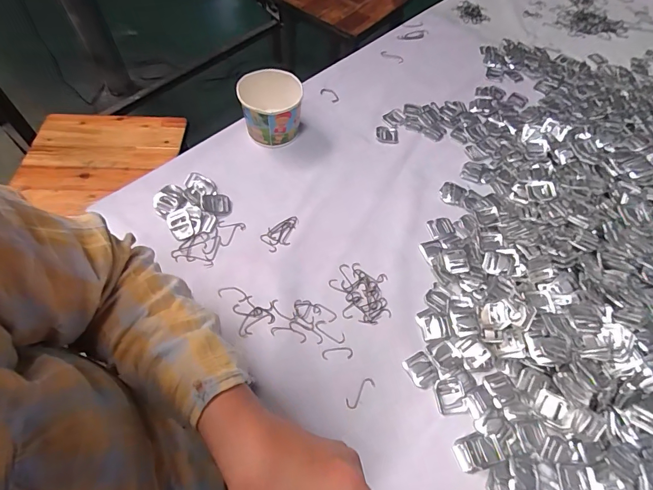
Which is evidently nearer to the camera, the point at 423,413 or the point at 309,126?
the point at 423,413

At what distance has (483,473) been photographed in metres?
0.38

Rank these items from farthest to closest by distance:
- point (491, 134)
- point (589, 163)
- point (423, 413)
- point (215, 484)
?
point (491, 134) > point (589, 163) > point (423, 413) > point (215, 484)

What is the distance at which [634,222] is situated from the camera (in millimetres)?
471

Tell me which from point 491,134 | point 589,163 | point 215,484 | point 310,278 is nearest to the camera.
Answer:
point 215,484

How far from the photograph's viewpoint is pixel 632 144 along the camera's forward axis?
21.61 inches

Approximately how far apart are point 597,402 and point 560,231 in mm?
203

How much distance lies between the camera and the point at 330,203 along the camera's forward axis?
1.750ft

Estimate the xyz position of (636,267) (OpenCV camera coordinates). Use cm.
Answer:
(35.2, 2.5, 43.7)

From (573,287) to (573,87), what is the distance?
428mm

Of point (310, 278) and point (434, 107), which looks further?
point (434, 107)

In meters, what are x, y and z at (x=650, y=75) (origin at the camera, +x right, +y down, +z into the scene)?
(0.599, -0.314, 0.713)

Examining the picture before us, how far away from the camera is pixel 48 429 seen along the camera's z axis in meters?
0.20

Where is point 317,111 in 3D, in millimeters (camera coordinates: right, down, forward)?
(-14, -219, 636)

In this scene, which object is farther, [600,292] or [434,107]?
[434,107]

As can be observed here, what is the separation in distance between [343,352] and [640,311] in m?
0.32

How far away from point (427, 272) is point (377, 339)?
112 mm

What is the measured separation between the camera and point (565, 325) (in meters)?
0.42

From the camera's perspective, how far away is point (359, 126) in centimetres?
61.0

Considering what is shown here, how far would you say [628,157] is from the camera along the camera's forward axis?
1.761 feet

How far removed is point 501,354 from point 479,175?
273mm

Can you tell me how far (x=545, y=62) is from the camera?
712mm

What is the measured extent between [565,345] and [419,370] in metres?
0.15
